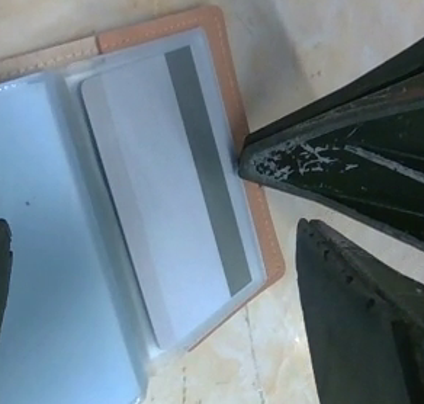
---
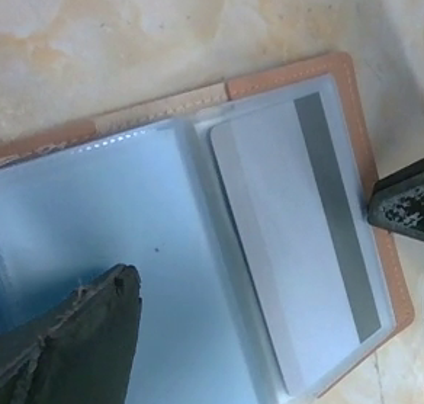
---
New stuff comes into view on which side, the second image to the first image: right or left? Right.
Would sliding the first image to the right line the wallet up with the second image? Yes.
